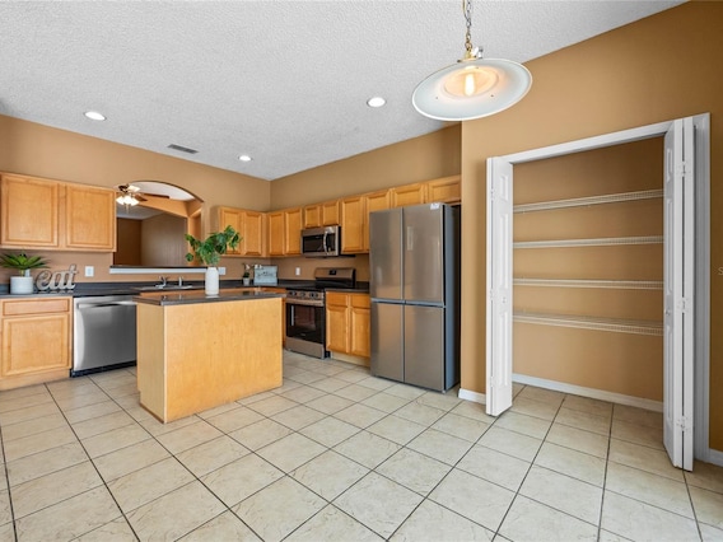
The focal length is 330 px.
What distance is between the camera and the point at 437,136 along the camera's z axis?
4016 millimetres

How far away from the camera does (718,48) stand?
81.3 inches

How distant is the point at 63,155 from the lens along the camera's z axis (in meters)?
3.88

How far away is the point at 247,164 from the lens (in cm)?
522

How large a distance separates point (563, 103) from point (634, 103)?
1.42ft

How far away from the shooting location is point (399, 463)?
2037 millimetres

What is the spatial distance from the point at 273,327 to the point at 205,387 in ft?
2.55

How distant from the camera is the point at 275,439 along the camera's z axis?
7.54 feet

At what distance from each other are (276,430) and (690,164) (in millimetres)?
3107

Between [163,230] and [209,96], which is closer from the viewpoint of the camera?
[209,96]

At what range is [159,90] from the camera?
9.93 ft

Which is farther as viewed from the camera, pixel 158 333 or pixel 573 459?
pixel 158 333

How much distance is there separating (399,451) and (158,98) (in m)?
3.71

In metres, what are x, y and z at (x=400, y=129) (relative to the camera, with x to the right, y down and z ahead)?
(0.45, -1.68, 3.95)

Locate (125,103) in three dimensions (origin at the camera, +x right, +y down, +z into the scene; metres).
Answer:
(-2.34, -1.65, 3.25)

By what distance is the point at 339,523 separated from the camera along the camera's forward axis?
1.55 meters

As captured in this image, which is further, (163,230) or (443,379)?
(163,230)

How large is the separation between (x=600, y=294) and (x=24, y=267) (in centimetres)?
570

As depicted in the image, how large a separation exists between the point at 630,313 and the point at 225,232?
3.60 meters

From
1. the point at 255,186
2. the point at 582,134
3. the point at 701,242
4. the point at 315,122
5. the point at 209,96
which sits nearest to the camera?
the point at 701,242

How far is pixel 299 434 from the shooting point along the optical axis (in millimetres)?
2374

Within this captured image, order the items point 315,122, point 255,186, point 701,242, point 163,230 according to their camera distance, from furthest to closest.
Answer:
point 255,186
point 163,230
point 315,122
point 701,242

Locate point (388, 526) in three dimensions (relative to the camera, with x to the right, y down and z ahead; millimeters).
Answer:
(124, 1174, 1534)
